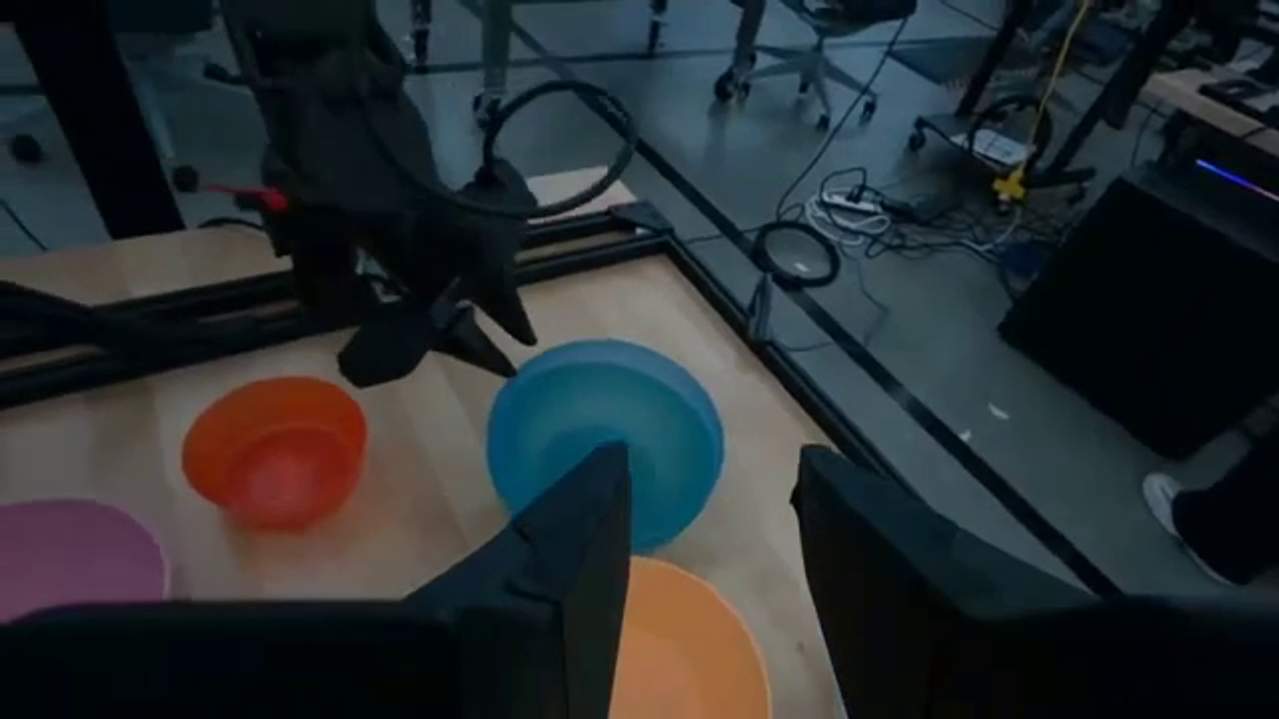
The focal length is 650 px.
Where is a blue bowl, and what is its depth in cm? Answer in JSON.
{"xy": [596, 392], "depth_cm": 49.9}
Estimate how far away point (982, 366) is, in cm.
196.2
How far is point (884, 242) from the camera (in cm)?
234.4
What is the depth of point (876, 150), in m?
2.890
